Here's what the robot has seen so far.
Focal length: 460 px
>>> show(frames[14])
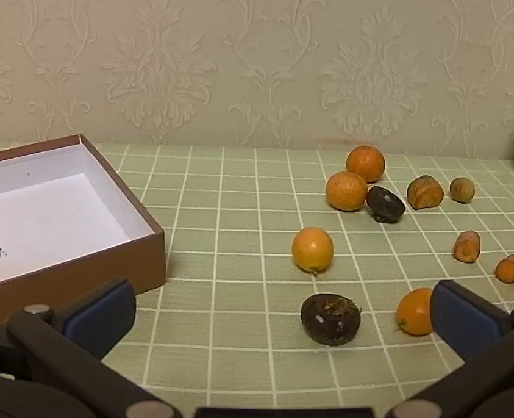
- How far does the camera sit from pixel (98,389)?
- Depth: 6.8 centimetres.
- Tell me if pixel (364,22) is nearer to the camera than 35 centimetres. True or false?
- False
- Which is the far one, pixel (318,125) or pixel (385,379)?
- pixel (318,125)
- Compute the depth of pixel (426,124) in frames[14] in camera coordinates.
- 57.0 centimetres or so.
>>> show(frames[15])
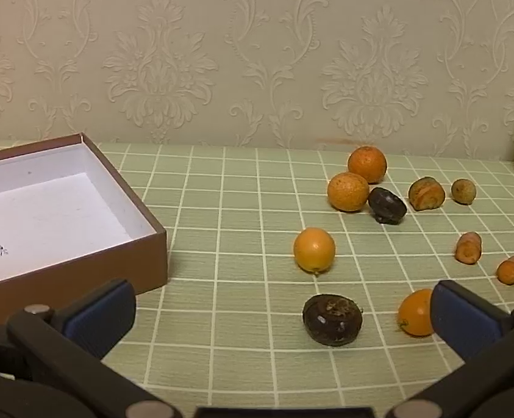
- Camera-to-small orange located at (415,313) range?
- The depth is 28.5 centimetres.
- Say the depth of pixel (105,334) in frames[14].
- Roughly 12.0 centimetres from the viewpoint.
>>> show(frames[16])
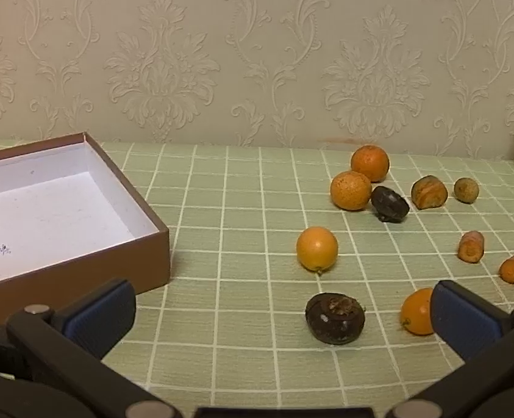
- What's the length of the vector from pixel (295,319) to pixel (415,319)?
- Roughly 8.2 centimetres.
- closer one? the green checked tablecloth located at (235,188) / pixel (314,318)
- Pixel (314,318), I think.
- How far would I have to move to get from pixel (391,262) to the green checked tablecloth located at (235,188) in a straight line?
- Just about 17.6 centimetres.
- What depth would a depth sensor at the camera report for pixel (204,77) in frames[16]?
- Around 52.9 centimetres.
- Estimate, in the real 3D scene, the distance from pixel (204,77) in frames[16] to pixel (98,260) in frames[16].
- About 31.6 centimetres, straight-line.
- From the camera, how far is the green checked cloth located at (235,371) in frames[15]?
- That's 26.3 centimetres.
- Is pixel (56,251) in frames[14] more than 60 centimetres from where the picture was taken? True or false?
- False
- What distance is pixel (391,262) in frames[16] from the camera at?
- Its depth is about 36.7 centimetres.
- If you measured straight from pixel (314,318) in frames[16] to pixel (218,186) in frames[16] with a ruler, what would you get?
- Approximately 21.5 centimetres.
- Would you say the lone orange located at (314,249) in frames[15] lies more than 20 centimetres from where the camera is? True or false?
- True
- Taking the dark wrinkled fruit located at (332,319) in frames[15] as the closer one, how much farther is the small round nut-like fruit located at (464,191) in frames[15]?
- Something like 17.3 centimetres.
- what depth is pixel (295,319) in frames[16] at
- About 30.5 centimetres.
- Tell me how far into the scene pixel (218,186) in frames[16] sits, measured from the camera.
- About 46.2 centimetres from the camera.
